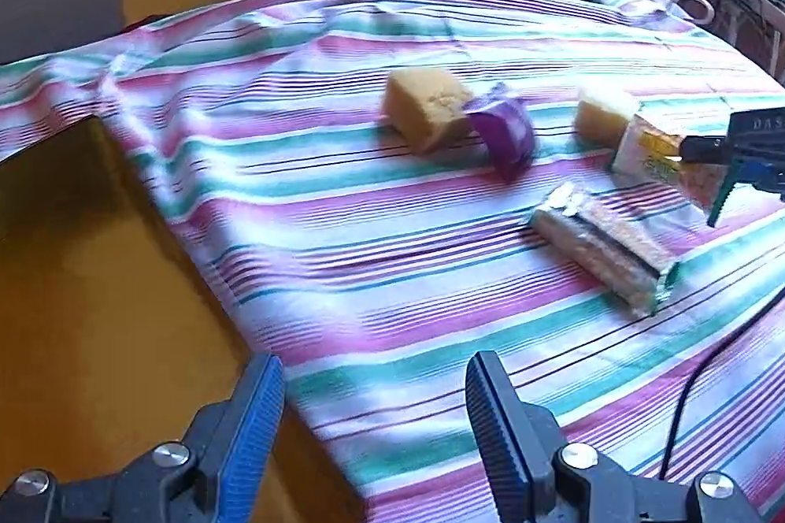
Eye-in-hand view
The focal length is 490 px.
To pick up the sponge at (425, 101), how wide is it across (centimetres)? 5.8
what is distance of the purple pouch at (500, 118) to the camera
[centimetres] 32.0
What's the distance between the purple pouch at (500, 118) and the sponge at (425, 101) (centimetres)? 5.3
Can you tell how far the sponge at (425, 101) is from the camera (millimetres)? 328
